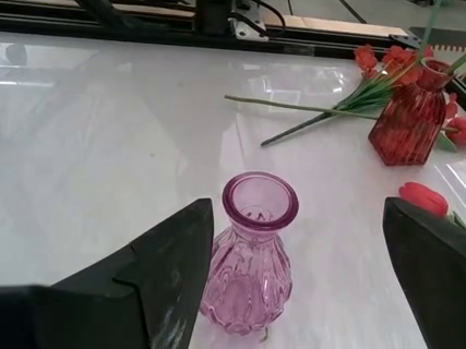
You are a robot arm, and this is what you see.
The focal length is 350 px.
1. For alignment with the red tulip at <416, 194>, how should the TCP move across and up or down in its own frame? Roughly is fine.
It's 13 cm to the right and 10 cm down in the gripper's frame.
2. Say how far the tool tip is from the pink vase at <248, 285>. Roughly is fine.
10 cm in a straight line.
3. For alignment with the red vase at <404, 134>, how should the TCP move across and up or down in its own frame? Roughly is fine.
Aligning the claw with the red vase at <404, 134> in the tool frame takes 14 cm to the right and 6 cm down.
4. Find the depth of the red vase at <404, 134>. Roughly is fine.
38 cm from the camera.
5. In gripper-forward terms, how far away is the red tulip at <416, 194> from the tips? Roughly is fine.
Approx. 21 cm.
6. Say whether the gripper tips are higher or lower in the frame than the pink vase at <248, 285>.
The gripper tips are higher in the frame.
